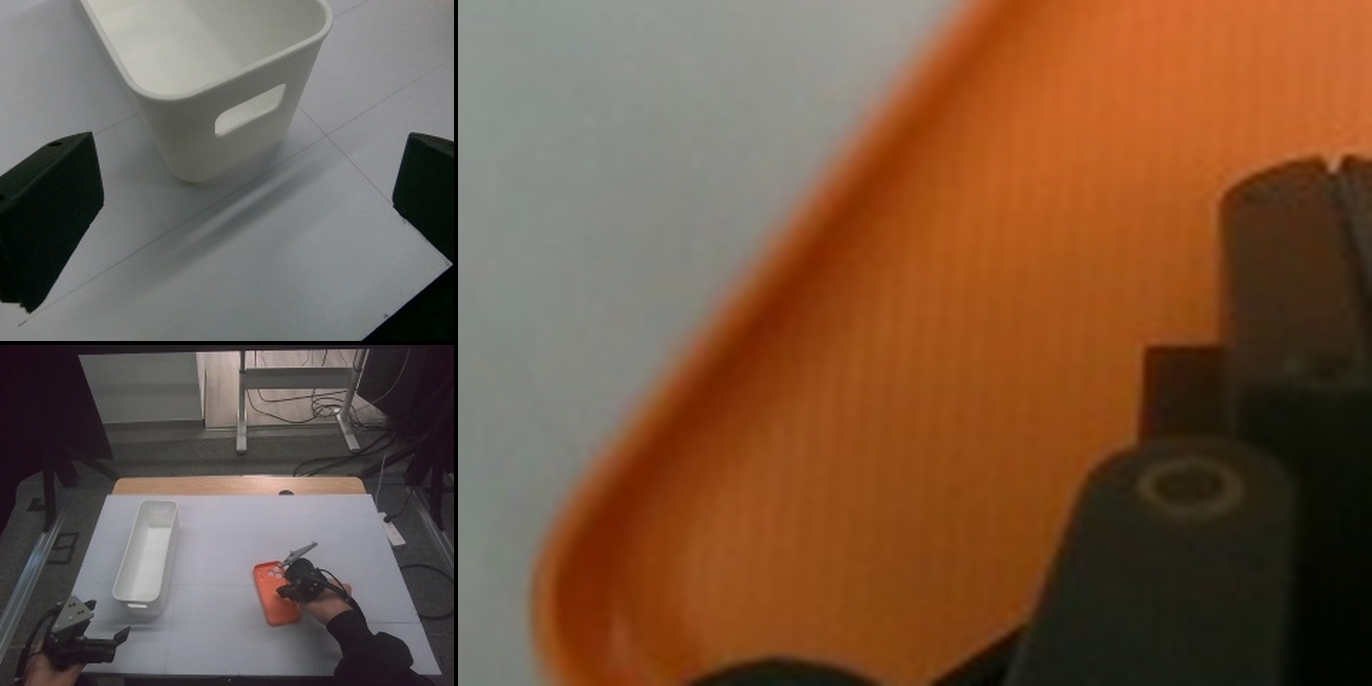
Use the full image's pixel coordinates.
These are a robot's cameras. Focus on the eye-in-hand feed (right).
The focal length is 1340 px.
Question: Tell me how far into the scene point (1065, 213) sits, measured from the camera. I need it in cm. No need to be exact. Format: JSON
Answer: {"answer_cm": 13}

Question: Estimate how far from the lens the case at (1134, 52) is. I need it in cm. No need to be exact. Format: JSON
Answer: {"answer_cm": 13}

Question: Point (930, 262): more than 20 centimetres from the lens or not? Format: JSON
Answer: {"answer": false}

